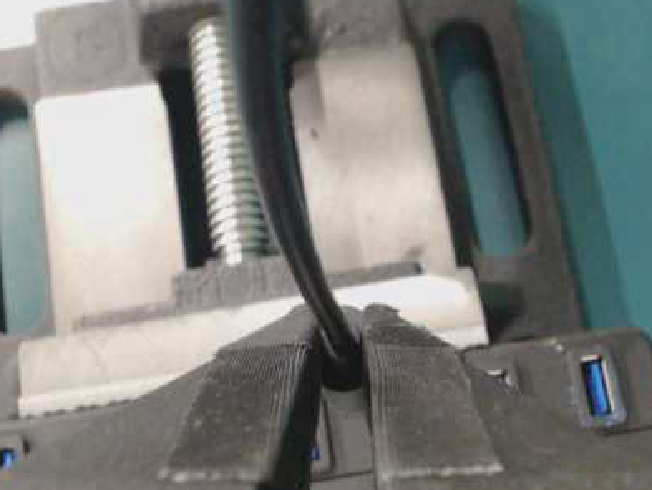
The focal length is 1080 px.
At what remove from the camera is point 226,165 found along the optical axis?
259 mm

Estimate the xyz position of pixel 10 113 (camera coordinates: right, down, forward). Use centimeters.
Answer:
(-8.9, -3.7, 31.4)

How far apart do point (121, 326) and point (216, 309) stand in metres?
0.02

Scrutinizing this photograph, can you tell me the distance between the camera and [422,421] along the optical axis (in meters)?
0.11

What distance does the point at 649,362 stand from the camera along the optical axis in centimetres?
22.5

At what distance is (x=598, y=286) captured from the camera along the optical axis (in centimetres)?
28.7

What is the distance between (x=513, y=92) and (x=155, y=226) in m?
0.10

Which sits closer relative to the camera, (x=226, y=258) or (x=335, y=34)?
(x=226, y=258)

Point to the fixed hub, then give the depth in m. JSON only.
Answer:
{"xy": [599, 402], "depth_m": 0.224}

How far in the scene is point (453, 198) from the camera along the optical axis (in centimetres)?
28.1

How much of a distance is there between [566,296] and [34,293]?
0.472ft

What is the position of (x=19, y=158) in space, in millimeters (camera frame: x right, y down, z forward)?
(-86, -24, 310)

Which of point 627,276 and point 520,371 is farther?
point 627,276

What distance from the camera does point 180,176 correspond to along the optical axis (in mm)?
280

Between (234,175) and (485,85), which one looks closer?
(234,175)

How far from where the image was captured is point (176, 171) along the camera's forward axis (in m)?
0.28

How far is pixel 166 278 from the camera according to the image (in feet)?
0.87

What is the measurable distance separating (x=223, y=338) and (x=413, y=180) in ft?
0.22
